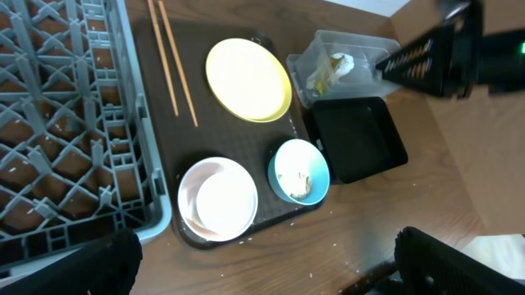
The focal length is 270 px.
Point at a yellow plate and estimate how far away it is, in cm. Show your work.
Pixel: (248, 81)
Edge pixels: (214, 46), (282, 115)
Size in pixels = √((282 − 214)² + (115 − 46)²) = 97 px
True size ≈ 18.5 cm
Depth = focal length × true size / size in pixels = 270 × 18.5 / 97 = 51.5 cm
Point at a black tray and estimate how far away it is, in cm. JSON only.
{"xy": [238, 139], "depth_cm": 48.0}
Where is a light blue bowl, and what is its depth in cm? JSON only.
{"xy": [298, 154], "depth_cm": 51.1}
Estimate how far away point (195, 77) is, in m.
0.48
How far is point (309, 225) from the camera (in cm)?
50.1
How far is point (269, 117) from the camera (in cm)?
52.2
